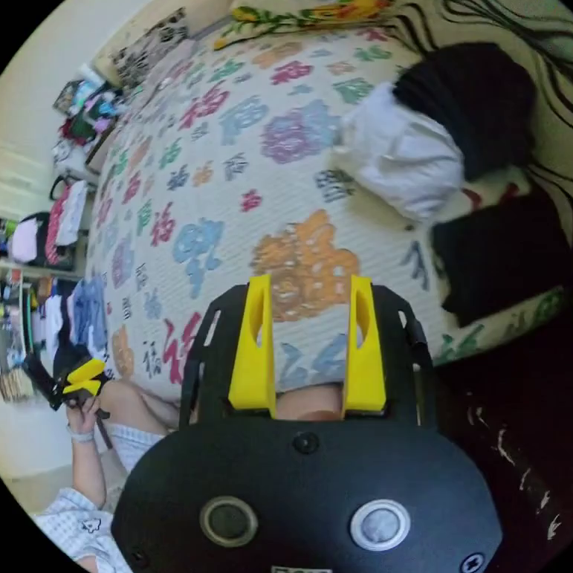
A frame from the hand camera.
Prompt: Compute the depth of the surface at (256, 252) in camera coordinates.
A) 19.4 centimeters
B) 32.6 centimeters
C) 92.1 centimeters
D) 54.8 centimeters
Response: B

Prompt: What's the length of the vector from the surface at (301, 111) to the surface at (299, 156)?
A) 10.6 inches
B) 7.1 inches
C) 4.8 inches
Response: C

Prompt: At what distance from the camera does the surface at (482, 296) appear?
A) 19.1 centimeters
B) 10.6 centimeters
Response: A

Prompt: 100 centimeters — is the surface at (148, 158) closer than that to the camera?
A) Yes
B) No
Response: A

